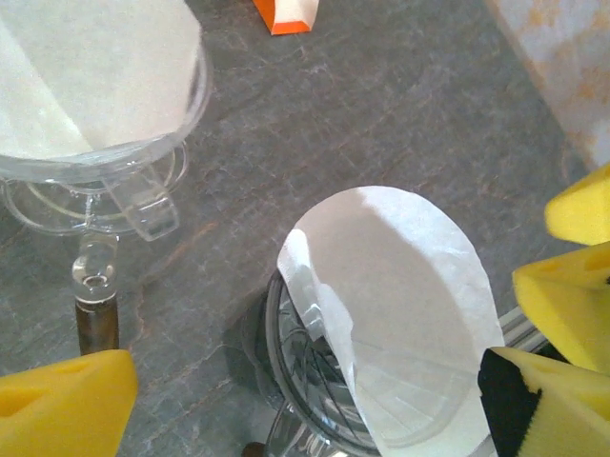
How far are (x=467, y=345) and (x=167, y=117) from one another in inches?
6.00

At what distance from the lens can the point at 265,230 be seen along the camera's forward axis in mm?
340

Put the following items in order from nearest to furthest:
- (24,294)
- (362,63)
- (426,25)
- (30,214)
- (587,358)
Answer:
1. (587,358)
2. (30,214)
3. (24,294)
4. (362,63)
5. (426,25)

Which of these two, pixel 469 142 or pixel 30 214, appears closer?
pixel 30 214

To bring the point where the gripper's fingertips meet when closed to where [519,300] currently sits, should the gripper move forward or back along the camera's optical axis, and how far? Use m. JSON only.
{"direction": "forward", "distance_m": 0.025}

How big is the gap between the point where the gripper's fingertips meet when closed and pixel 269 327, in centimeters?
5.3

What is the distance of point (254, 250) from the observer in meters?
0.331

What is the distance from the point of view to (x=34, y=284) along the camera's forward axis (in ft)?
0.879

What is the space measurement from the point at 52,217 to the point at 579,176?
620 millimetres

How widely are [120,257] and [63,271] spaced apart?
0.131ft

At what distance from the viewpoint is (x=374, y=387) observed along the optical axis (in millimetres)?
176

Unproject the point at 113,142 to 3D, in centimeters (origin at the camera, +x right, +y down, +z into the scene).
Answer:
(-5.7, -2.7, 11.4)

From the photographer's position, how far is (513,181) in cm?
47.4

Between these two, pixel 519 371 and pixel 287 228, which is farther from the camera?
pixel 287 228

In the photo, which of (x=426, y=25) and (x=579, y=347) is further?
(x=426, y=25)

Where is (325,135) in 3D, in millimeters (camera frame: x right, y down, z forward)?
(27, -100, 398)

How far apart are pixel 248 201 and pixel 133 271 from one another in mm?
114

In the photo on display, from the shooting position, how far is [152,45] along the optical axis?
0.128 metres

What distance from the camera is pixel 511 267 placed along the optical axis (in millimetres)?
425

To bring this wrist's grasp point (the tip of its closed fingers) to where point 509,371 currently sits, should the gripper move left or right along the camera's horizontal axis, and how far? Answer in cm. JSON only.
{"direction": "right", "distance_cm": 4.4}

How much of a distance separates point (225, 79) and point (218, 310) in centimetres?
23.2

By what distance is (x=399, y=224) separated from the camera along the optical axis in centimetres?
17.4

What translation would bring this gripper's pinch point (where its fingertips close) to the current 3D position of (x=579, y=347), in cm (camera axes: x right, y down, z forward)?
(7.3, -0.4, 0.5)

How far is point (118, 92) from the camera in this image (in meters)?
0.119

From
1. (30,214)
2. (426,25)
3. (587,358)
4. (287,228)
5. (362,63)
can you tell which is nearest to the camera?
(587,358)

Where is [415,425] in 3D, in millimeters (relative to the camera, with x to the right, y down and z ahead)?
(48, 82, 156)
